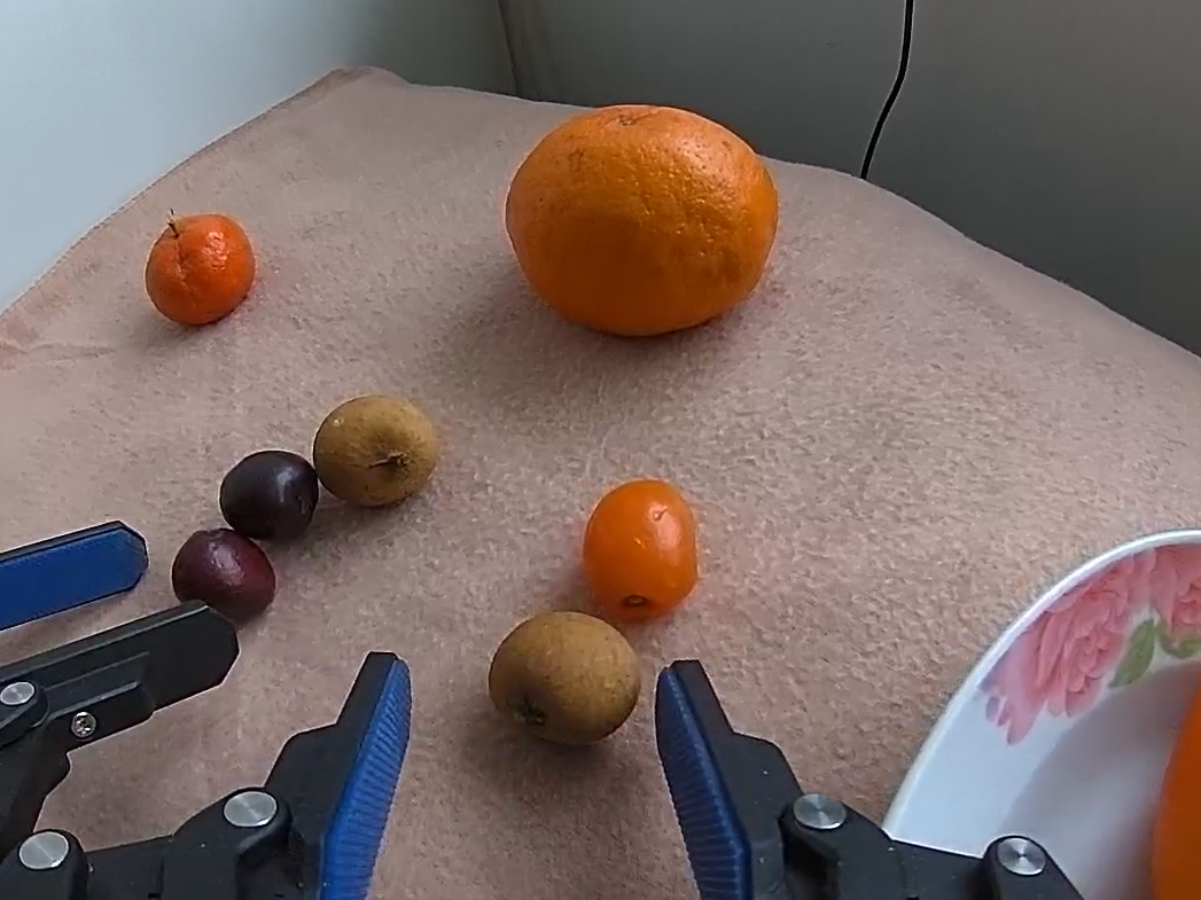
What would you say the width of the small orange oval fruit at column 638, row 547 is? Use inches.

approximately 1in

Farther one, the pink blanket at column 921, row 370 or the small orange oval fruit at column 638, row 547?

the pink blanket

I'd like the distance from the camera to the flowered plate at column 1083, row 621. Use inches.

approximately 4in

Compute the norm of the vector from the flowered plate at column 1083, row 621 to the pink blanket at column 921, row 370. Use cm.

approximately 9cm

